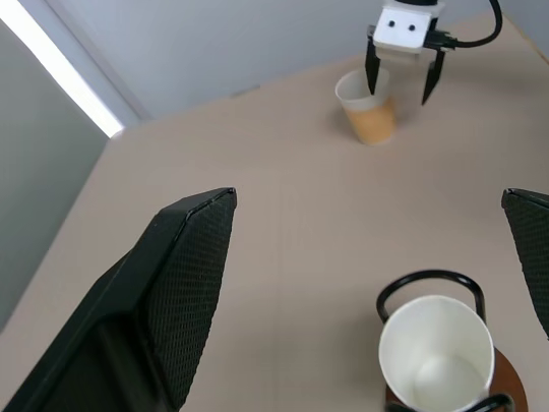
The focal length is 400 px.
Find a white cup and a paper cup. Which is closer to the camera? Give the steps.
White cup: at (437, 349), depth ≈ 29.7 cm
Paper cup: at (371, 115), depth ≈ 48.9 cm
Depths: 29.7 < 48.9
Closer to the camera: white cup
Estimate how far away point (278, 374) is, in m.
0.361
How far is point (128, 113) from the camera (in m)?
1.002
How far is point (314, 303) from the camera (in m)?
0.396
